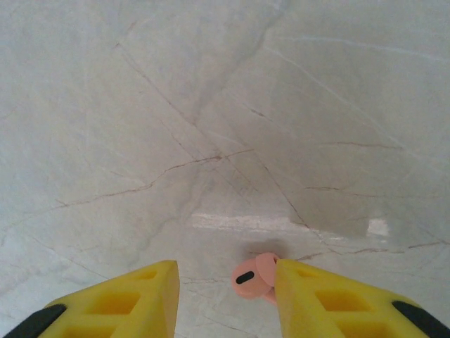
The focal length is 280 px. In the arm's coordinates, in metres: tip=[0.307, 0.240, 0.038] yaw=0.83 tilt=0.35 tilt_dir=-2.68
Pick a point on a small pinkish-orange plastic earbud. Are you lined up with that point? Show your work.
Small pinkish-orange plastic earbud: pixel (254, 277)
Where the gripper would land: (246, 232)
Error right in the image ≈ 0.006 m
Error up in the image ≈ -0.014 m
Image right, in the arm's axes = (cos(yaw), sin(yaw)) = (cos(0.83), sin(0.83)) = (0.675, 0.738)
Image up, in the arm's axes = (-sin(yaw), cos(yaw)) = (-0.738, 0.675)
Move = error right × image right + error up × image up = 0.006 × (0.675, 0.738) + (-0.014) × (-0.738, 0.675) = (0.014, -0.005) m
Target = tip + move = (0.307, 0.240) + (0.014, -0.005) = (0.321, 0.235) m
Length of the move = √(0.014² + (-0.005)²) = 0.015 m
Lined up (within 0.02 m)? 0.015 < 0.02, so yes
